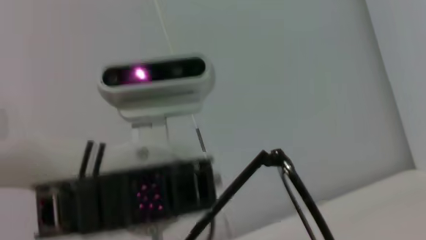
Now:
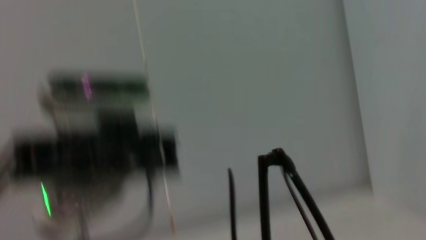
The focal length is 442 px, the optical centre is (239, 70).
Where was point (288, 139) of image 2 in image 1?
[326, 133]
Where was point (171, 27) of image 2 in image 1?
[199, 42]
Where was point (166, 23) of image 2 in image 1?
[194, 39]
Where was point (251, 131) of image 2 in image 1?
[289, 129]
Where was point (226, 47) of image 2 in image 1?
[253, 53]
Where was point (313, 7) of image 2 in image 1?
[332, 2]
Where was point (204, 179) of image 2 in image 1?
[251, 181]
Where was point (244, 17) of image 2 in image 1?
[266, 21]
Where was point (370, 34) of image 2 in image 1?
[391, 20]
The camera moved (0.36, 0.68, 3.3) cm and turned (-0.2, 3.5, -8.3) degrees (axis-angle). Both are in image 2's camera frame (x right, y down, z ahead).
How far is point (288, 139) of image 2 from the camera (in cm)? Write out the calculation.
In image 1: (326, 133)
Lens distortion: small
Without the rotation = (326, 133) rotated by (0.2, -3.5, 8.3) degrees = (289, 141)
Shift in y = 141 − 139 = 2 px, too small to triangulate
Estimated depth ≈ 86.7 cm
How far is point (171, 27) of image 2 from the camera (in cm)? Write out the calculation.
In image 1: (199, 42)
Lens distortion: small
Without the rotation = (199, 42) rotated by (0.2, -3.5, 8.3) degrees = (176, 33)
Shift in y = 33 − 27 = 6 px, too small to triangulate
Estimated depth ≈ 76.7 cm
